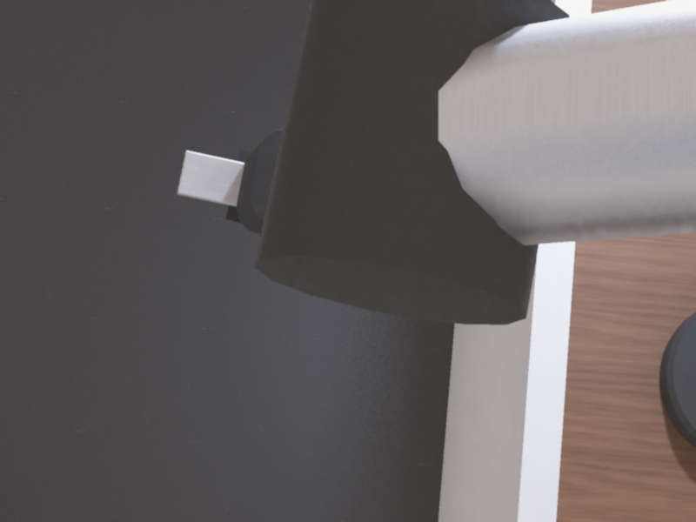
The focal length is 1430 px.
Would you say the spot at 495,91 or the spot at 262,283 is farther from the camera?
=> The more distant is the spot at 262,283.
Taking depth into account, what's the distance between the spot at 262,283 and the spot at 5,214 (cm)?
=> I'd say 37.7 cm.
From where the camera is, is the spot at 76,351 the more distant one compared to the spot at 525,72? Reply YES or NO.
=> YES
